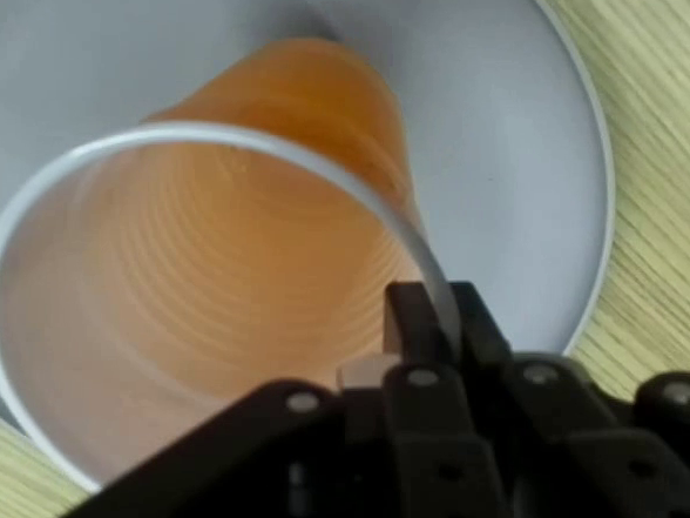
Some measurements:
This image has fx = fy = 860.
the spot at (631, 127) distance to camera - 12 inches.
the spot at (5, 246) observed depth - 6 inches.
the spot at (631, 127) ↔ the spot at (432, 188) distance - 3 inches.
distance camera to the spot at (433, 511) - 4 inches.
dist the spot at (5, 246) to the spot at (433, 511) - 4 inches.
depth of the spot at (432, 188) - 12 inches.
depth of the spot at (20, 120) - 11 inches.
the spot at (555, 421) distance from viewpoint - 5 inches.
